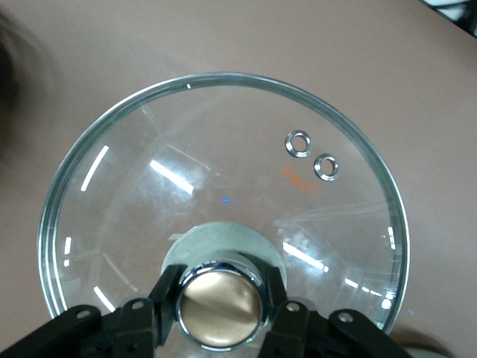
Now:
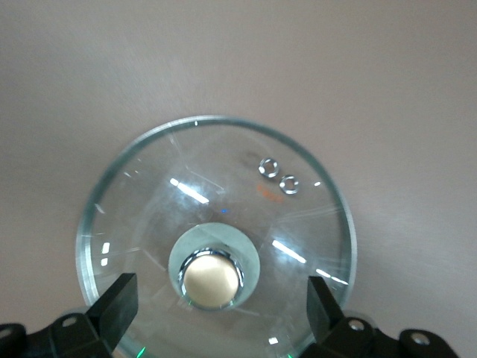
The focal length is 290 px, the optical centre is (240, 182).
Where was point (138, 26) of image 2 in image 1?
[152, 80]
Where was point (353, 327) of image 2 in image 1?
on the gripper
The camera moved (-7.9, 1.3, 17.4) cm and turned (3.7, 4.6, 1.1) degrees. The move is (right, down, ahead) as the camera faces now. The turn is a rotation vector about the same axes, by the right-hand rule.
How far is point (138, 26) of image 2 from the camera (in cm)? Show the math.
In image 1: (152, 80)
Lens distortion: small
Corrected for the turn = (152, 80) rotated by (-3.7, -4.6, -1.1) degrees = (126, 100)
Shift in y = 100 − 26 = 74 px
Pixels from centre = 100 − 182 = -82 px
Depth = (focal length × move down − pixels from centre × move ahead) / shift = (290 × 1.3 − (-82) × 17.4) / 74 = (377 − (-1426.8)) / 74 = 1803.8 / 74 = 24.4 cm
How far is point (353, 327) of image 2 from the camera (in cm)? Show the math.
In image 1: it moves with the camera, so can't triangulate
Estimated depth ≈ 10.3 cm
